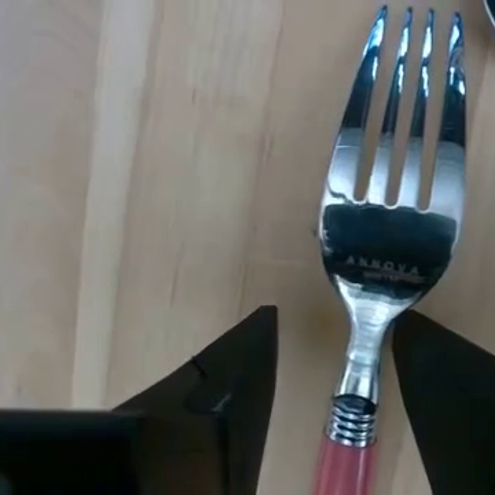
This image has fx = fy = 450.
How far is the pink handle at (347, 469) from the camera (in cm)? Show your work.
Physical size ≈ 1.2 cm
Opposite edges: (319, 465), (370, 473)
Apparent size = sqrt((370 - 319)^2 + (473 - 465)^2) = 52 px
Depth = focal length * physical size / apparent size = 450 * 1.2 / 52 = 10.4 cm
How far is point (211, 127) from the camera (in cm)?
11.3
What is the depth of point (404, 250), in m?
0.092
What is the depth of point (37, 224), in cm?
12.6
